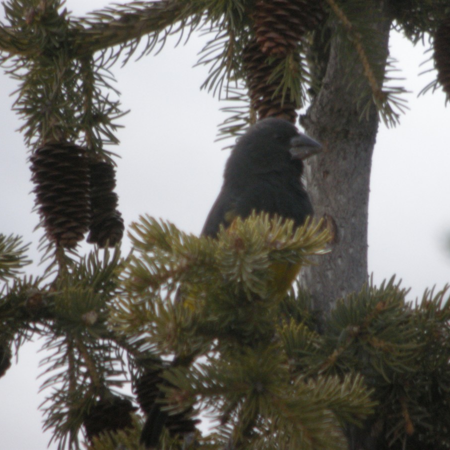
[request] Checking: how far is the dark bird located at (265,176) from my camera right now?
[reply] 25.4 in
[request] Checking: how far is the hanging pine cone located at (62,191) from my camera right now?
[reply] 18.4 in
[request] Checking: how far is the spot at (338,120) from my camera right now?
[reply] 21.3 in
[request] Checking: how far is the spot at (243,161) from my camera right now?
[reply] 25.9 in
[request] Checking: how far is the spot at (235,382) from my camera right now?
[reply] 14.6 in
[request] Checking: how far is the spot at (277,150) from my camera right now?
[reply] 25.7 in
